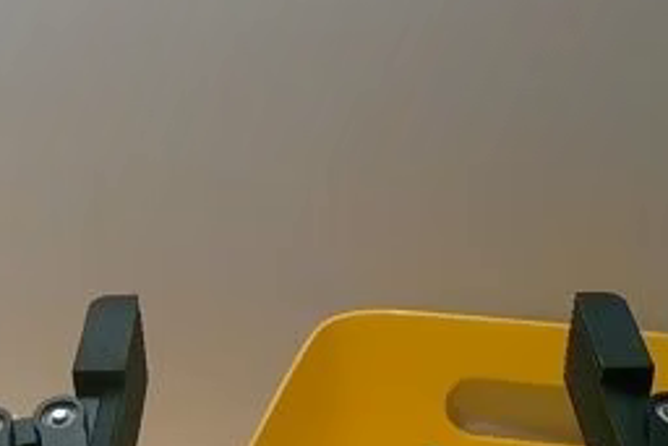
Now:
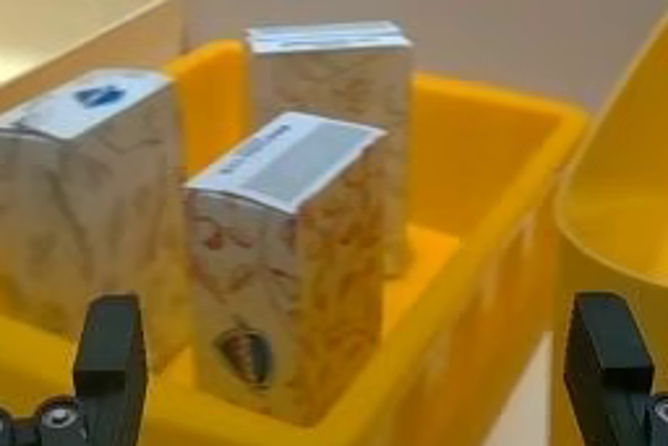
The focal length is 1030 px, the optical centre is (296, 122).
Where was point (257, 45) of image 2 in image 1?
out of view
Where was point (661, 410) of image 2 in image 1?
on the gripper
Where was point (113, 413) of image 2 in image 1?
on the gripper
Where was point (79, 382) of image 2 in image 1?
on the gripper
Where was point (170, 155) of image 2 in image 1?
out of view
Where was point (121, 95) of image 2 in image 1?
out of view
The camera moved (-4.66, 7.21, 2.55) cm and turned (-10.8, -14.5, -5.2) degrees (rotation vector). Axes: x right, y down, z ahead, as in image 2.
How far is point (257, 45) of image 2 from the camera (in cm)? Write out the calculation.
Match in image 1: out of view, so can't triangulate
Estimated depth ≈ 38.0 cm
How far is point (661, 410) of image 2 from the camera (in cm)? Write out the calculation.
Match in image 1: it moves with the camera, so can't triangulate
Estimated depth ≈ 14.8 cm
